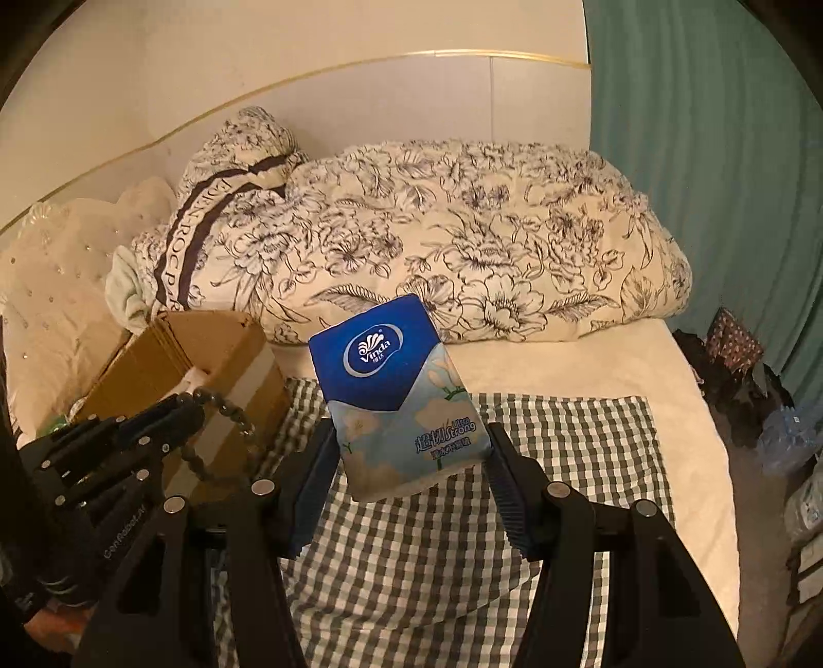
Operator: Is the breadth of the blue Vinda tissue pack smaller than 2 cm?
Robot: nope
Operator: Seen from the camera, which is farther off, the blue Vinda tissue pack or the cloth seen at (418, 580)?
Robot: cloth
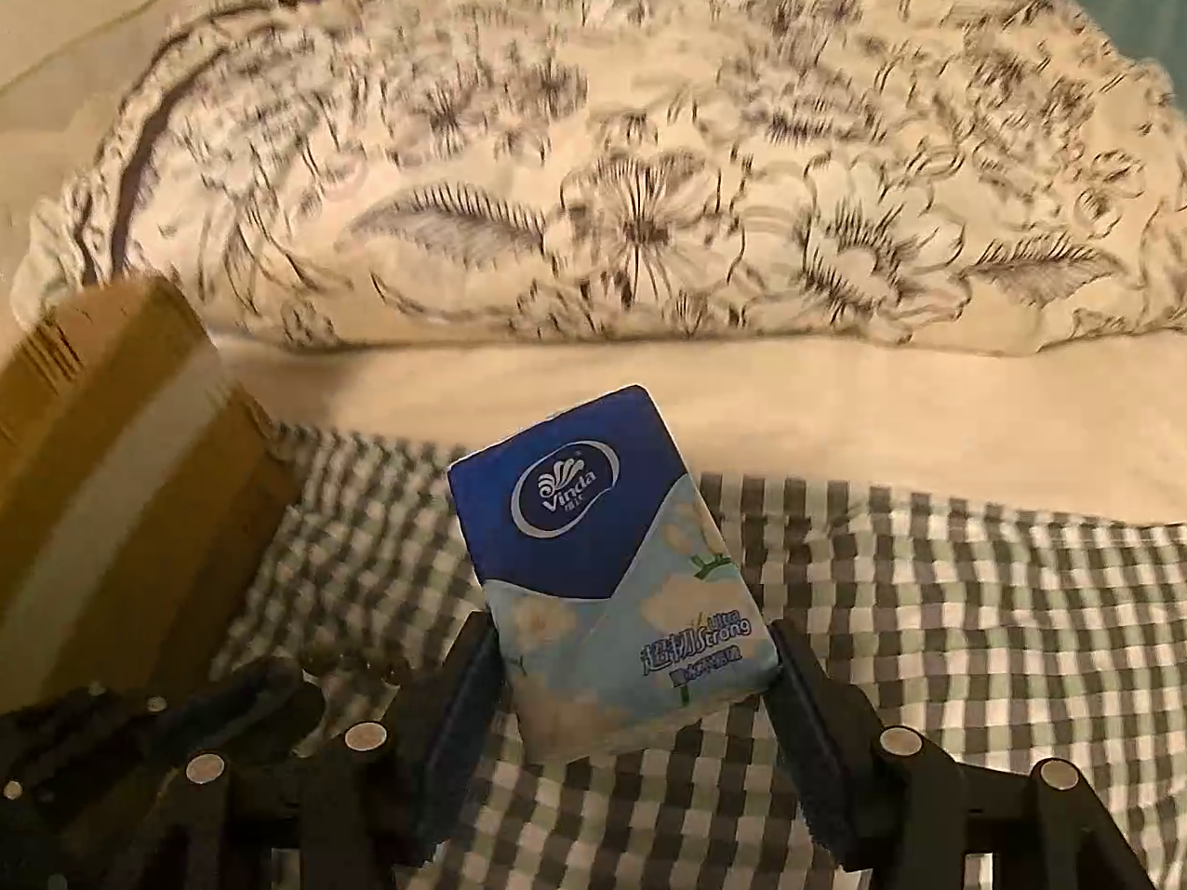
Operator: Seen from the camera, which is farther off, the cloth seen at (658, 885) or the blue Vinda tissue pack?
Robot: cloth
